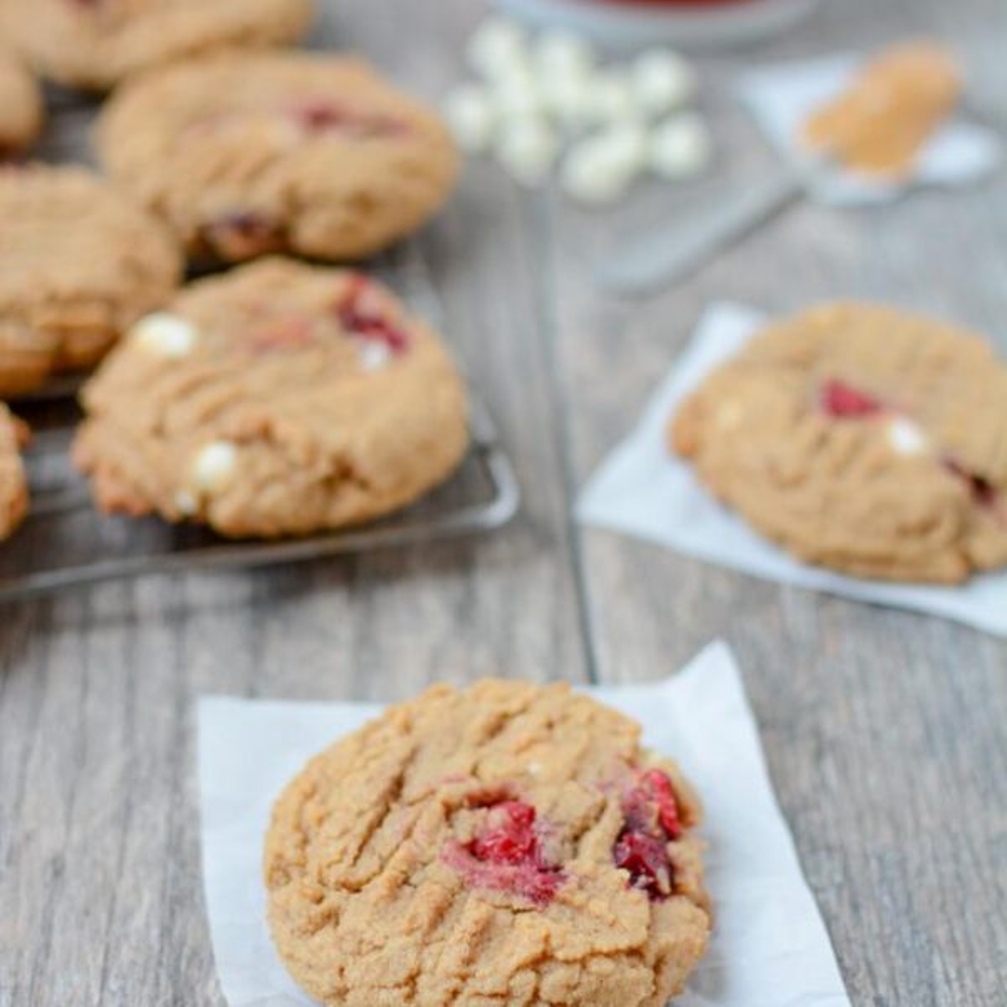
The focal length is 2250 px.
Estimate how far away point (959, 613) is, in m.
0.421
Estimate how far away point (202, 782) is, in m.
0.383
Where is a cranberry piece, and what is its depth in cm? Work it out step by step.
Location: (648, 833)
Edge pixels: (648, 895), (652, 769)
Size in the image = √((652 − 648)² + (895 − 769)²) = 126 px
Actual size ≈ 2.1 cm
Depth = focal length × actual size ÷ size in the image = 2250 × 2.1 ÷ 126 = 37.5 cm
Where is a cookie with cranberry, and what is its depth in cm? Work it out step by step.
Location: (272, 406)
Edge pixels: (81, 427), (460, 386)
Size in the image = √((460 − 81)² + (427 − 386)²) = 381 px
Actual size ≈ 7.1 cm
Depth = focal length × actual size ÷ size in the image = 2250 × 7.1 ÷ 381 = 41.9 cm
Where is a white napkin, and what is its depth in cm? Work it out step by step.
Location: (836, 183)
Edge pixels: (739, 93), (984, 177)
Size in the image = √((984 − 739)² + (177 − 93)²) = 259 px
Actual size ≈ 6.1 cm
Depth = focal length × actual size ÷ size in the image = 2250 × 6.1 ÷ 259 = 53.0 cm
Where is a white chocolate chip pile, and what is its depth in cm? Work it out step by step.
Location: (578, 111)
Edge pixels: (457, 88), (709, 141)
Size in the image = √((709 − 457)² + (141 − 88)²) = 258 px
Actual size ≈ 6.1 cm
Depth = focal length × actual size ÷ size in the image = 2250 × 6.1 ÷ 258 = 53.2 cm
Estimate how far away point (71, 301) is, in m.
0.432
